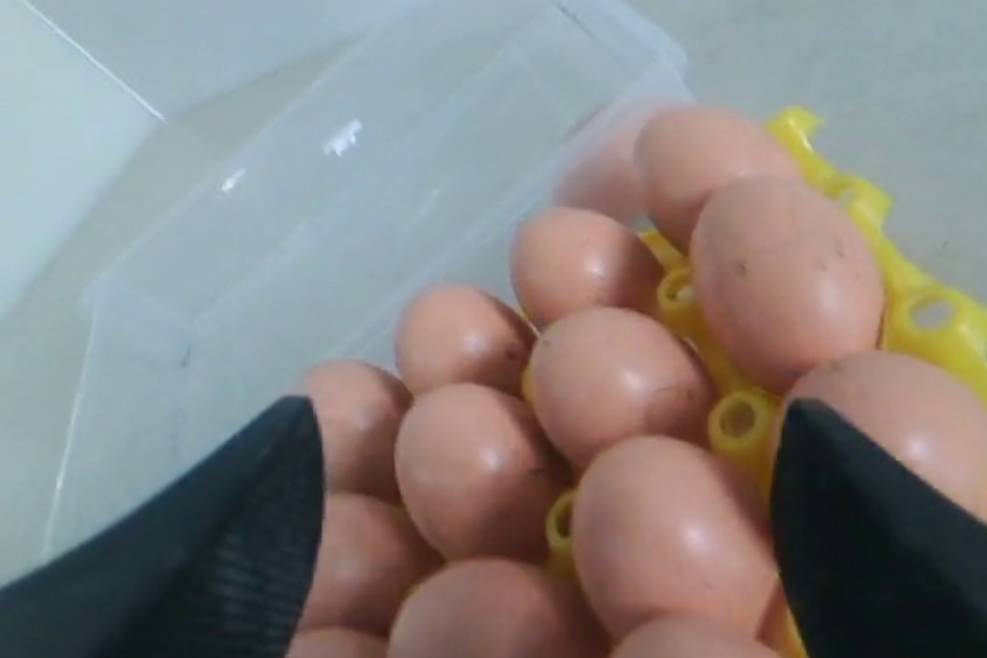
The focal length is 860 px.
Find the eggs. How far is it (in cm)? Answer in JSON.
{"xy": [604, 378], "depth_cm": 21.1}
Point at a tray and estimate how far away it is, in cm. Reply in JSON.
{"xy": [930, 310], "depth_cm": 19.5}
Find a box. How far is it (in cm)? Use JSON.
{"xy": [350, 142], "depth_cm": 53.9}
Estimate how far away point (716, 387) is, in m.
0.221
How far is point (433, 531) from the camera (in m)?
0.225
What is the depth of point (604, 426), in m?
0.209
